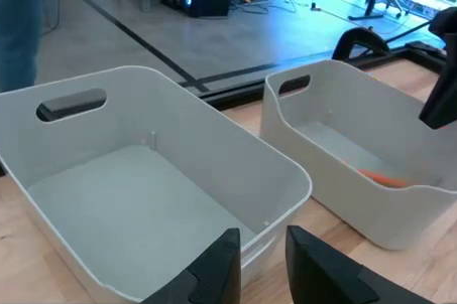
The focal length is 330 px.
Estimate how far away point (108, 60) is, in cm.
217.9
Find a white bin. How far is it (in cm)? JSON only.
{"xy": [343, 125], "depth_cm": 39.8}
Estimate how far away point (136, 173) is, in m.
0.300
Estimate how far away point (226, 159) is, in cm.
26.2
